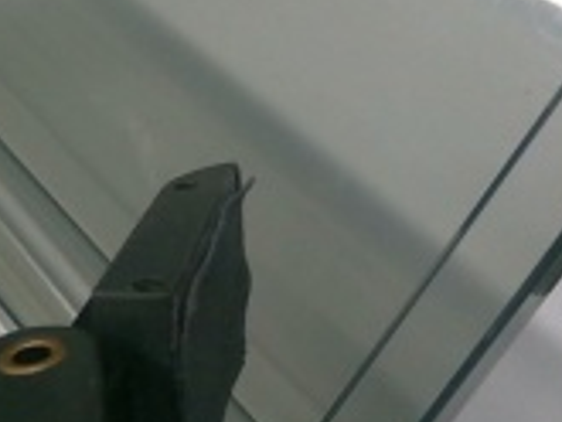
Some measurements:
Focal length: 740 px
> how far the point at (x=315, y=127) from the point at (x=56, y=267)
In mm, please.
69 mm.
> distance camera the point at (x=49, y=267)
In mm, please.
172 mm.
> I want to know how far the point at (x=8, y=127) is from the camera. In mm, please.
196 mm.
> What's the z-distance of the point at (x=481, y=304) from the camera? In mm, please.
154 mm.
> The point at (x=481, y=304) to the point at (x=430, y=18), how far? In mm, please.
89 mm.
> how far away is the point at (x=56, y=267) from the camera in this shot
In mm, please.
171 mm.
